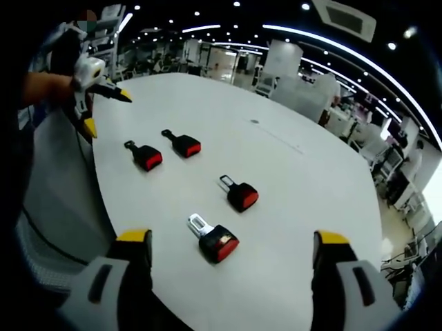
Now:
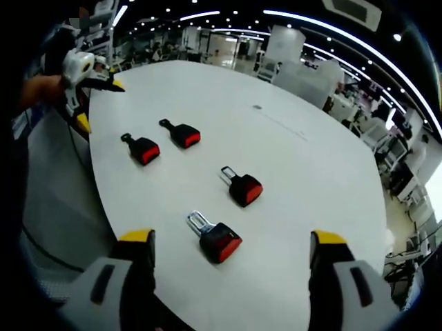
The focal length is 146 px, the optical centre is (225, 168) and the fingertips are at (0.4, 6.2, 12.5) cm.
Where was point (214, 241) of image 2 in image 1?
[213, 243]
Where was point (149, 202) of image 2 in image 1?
[151, 205]
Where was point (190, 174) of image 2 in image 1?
[191, 181]
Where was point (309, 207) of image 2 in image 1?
[304, 214]
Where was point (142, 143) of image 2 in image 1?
[145, 151]
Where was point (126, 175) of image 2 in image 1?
[128, 179]
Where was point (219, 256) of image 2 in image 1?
[218, 256]
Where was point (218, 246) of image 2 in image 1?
[216, 247]
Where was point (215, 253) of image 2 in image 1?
[213, 253]
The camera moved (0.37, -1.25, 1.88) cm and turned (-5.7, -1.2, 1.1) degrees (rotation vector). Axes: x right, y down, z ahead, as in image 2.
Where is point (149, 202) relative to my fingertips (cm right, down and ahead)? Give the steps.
Same point in image 1: (151, 205)
Lens distortion: too large to triangulate
Estimated depth ≈ 22.4 cm
Right of the camera ≈ -13.2 cm
Down from the camera ≈ 5.9 cm
From the fingertips = (right, down, depth) - fingertips = (-13.2, 5.9, 22.4) - (0.4, 6.2, 12.5) = (-13.6, -0.3, 9.9) cm
Is that point where the fingertips would close? no
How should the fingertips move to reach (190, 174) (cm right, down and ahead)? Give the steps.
Same point in image 1: (191, 181)
Lens distortion: small
Without the rotation = (191, 181) rotated by (5.7, 1.2, -1.1) degrees = (194, 167)
Disparity in y = 167 - 174 = -7 px, too small to triangulate
Estimated depth ≈ 27.9 cm
Right of the camera = (x - centre x) × depth / focal length = (190 - 225) × 27.9 / 146 = -6.7 cm
Down from the camera = (y - centre y) × depth / focal length = (174 - 168) × 27.9 / 146 = 1.1 cm
From the fingertips = (right, down, depth) - fingertips = (-6.7, 1.1, 27.9) - (0.4, 6.2, 12.5) = (-7.1, -5.1, 15.4) cm
Is that point where the fingertips would close? no
